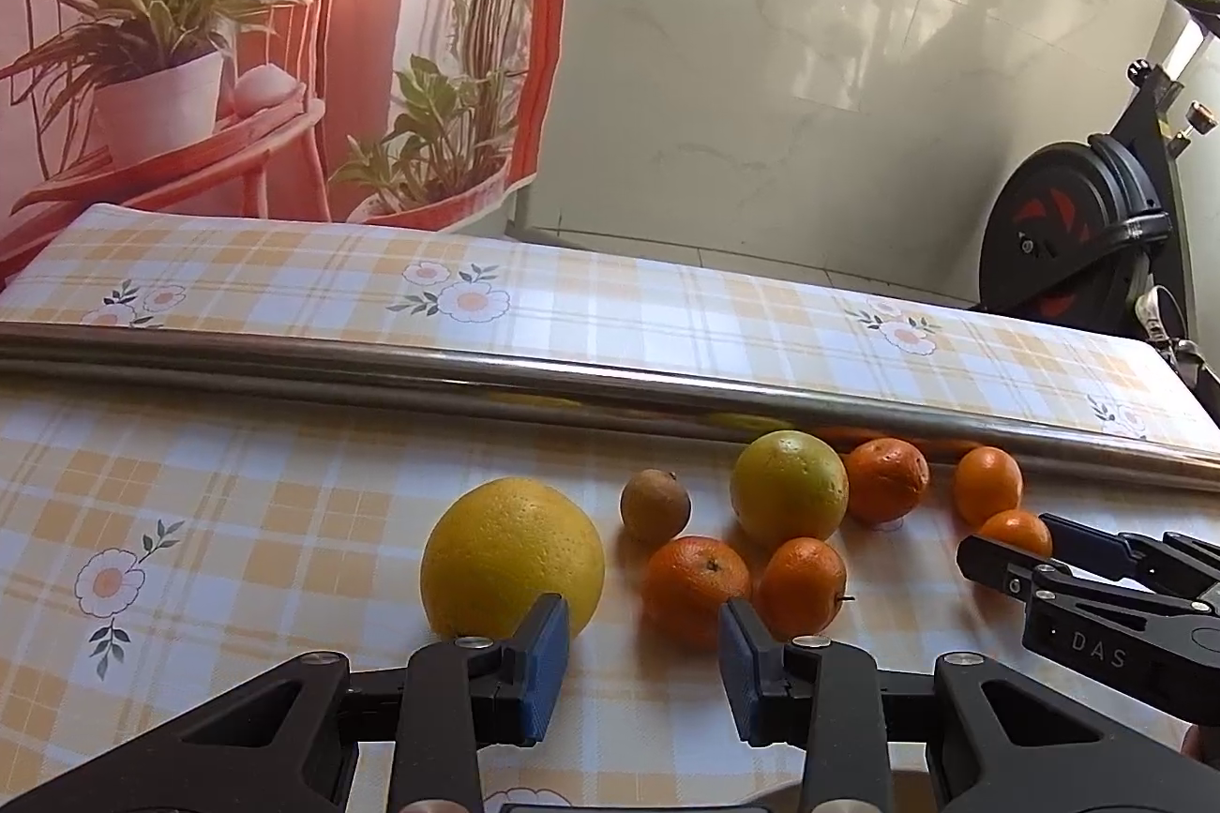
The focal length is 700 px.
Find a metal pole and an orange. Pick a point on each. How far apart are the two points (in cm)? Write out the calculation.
Metal pole: pixel (279, 368), depth ~ 27.2 cm
Orange: pixel (889, 469), depth ~ 27.9 cm
Offset in the image plane ~ 26.1 cm
Depth offset = 27.9 - 27.2 = 0.7 cm
Distance = sqrt(offset in the image plane**2 + depth offset**2) = sqrt(26.1**2 + 0.7**2) = 26.1 cm
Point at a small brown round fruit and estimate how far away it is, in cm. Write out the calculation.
Pixel: (655, 504)
Edge pixels: (624, 525), (683, 486)
Size in the image = sqrt((683 - 624)**2 + (525 - 486)**2) = 71 px
Physical size ~ 2.6 cm
Depth = focal length * physical size / size in the image = 700 * 2.6 / 71 = 25.6 cm
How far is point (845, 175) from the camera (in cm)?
135.3
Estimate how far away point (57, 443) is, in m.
0.237
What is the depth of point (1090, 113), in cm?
121.3
